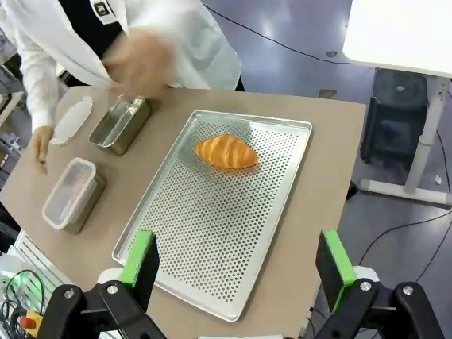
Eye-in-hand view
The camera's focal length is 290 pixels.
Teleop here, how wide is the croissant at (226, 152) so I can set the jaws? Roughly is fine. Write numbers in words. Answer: seven centimetres
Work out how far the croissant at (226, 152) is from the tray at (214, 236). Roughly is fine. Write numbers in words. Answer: sixteen centimetres
